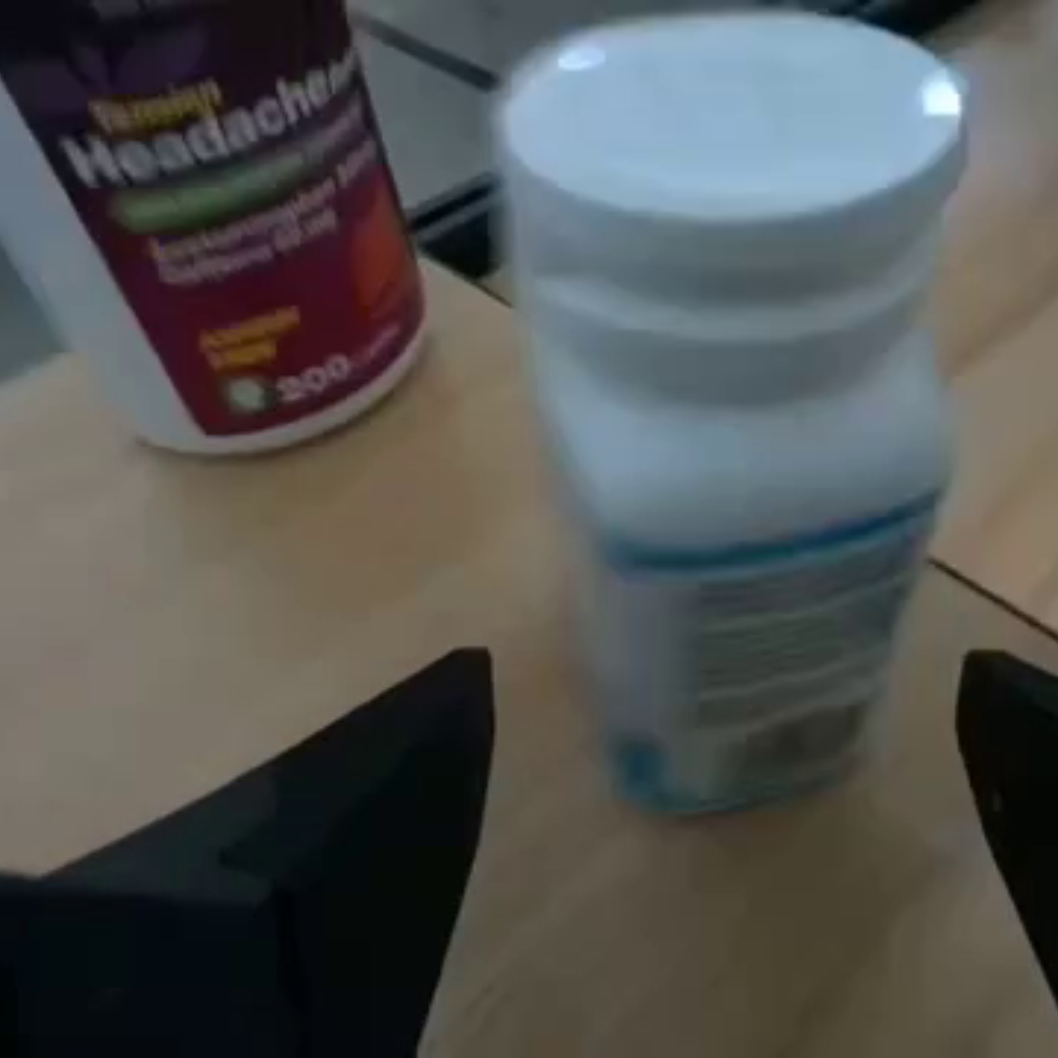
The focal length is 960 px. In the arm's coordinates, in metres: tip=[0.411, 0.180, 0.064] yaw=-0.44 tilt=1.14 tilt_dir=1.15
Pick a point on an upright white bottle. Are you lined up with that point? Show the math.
Upright white bottle: at (736, 412)
Spot straight below the gripper: (745, 703)
Error right in the image ≈ -0.002 m
Error up in the image ≈ 0.000 m
Image right, in the arm's axes = (cos(yaw), sin(yaw)) = (cos(-0.44), sin(-0.44)) = (0.905, -0.426)
Image up, in the arm's axes = (-sin(yaw), cos(yaw)) = (0.426, 0.905)
Move = error right * image right + error up * image up = -0.002 * (0.905, -0.426) + 0.000 * (0.426, 0.905) = (-0.002, 0.001) m
New position = tip + move = (0.411, 0.180) + (-0.002, 0.001) = (0.409, 0.181) m
Length of the move = sqrt((-0.002)^2 + 0.001^2) = 0.002 m
Lined up (within 0.02 m)? 0.002 < 0.02, so yes
